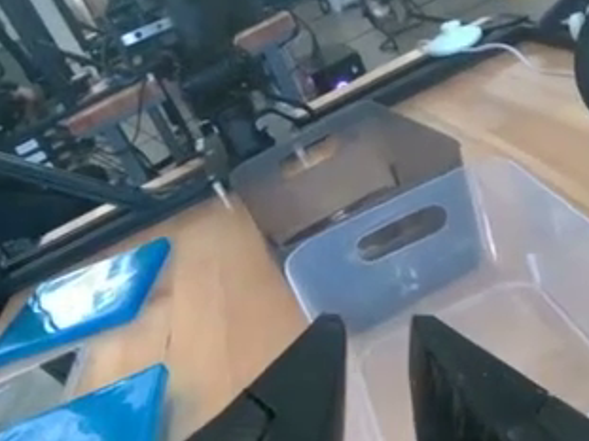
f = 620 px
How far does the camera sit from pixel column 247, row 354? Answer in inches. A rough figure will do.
Roughly 17 inches
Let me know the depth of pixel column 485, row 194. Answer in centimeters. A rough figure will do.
Roughly 37 centimeters
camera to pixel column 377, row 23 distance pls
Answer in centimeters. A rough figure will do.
Roughly 354 centimeters
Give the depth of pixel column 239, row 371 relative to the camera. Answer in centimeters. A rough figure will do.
Roughly 42 centimeters
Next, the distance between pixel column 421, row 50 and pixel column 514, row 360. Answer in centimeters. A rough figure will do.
Roughly 59 centimeters
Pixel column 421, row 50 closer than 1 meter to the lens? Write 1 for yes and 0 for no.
1
